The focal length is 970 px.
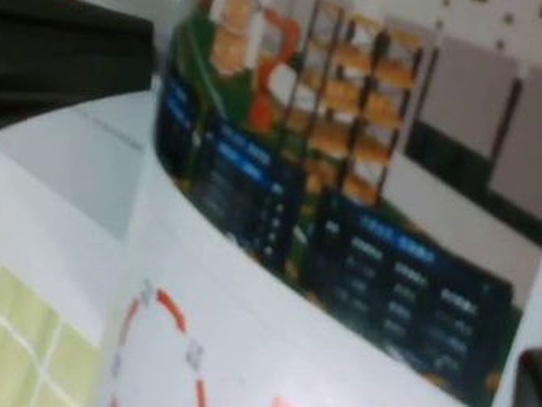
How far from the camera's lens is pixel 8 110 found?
296 millimetres

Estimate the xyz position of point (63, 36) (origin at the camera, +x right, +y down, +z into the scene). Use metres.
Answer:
(-0.062, -0.050, 0.289)

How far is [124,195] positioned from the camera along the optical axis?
33.0 centimetres

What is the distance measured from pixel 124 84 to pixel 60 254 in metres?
0.09

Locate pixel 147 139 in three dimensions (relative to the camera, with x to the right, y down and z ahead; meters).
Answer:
(-0.041, -0.021, 0.318)

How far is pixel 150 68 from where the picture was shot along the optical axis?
0.996 feet

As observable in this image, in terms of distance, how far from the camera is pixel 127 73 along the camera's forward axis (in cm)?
30.2

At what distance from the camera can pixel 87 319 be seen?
351 millimetres

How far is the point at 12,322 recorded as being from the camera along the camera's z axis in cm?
38.8

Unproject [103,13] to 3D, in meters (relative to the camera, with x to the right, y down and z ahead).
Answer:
(-0.051, -0.058, 0.296)

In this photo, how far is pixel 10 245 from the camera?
38.6 centimetres

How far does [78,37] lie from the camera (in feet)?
0.95

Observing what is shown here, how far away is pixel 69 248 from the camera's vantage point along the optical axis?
1.167 ft
